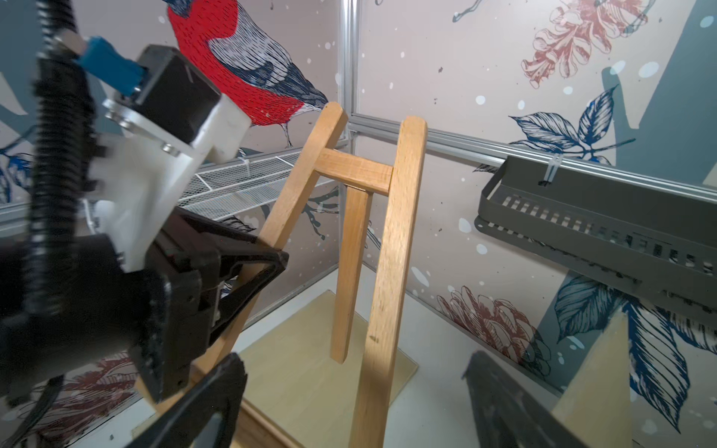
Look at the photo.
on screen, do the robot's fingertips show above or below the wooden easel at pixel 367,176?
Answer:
Below.
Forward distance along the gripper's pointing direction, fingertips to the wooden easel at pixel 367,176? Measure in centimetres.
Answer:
11.5 centimetres.
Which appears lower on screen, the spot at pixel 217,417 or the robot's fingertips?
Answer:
The spot at pixel 217,417.
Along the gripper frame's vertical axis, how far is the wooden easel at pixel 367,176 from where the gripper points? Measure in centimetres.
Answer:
Up 3.3 centimetres.
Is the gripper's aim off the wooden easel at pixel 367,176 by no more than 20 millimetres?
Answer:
No.
